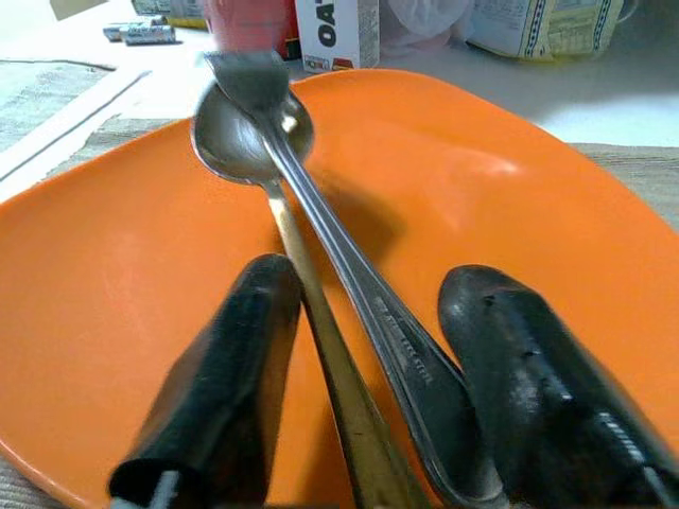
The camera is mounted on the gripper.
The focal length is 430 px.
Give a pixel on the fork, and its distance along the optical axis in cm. (371, 308), 9.9 centimeters
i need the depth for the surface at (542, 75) ~27.9 centimeters
